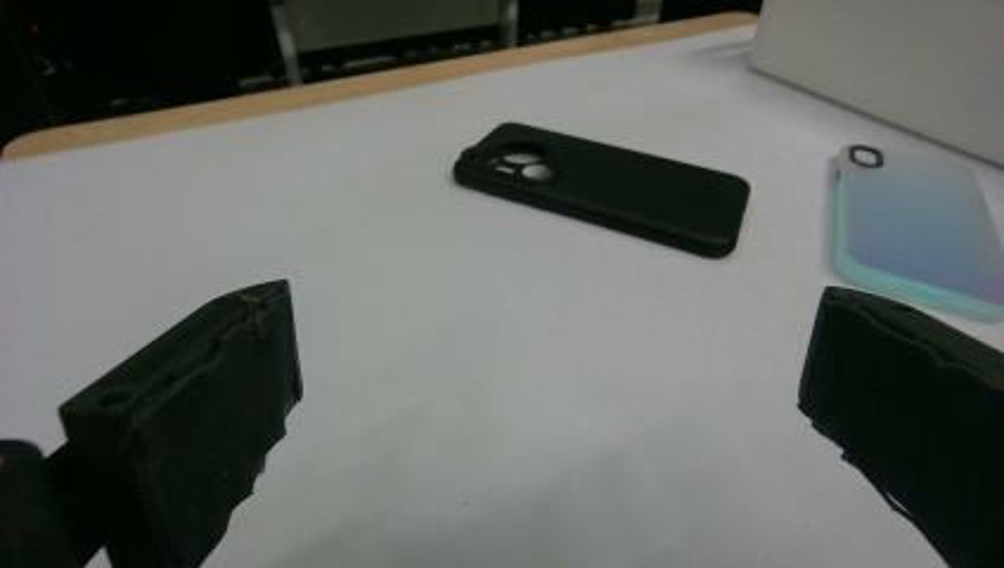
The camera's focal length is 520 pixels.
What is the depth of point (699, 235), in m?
0.26
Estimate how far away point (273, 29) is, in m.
1.54
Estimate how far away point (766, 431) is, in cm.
18.8
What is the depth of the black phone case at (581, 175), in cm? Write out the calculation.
Real size ~ 15.6 cm
Opposite edges: (478, 146), (739, 221)
Size in pixels = sqrt((739 - 478)**2 + (221 - 146)**2) = 272 px
Depth = focal length * real size / size in pixels = 520 * 15.6 / 272 = 29.8 cm
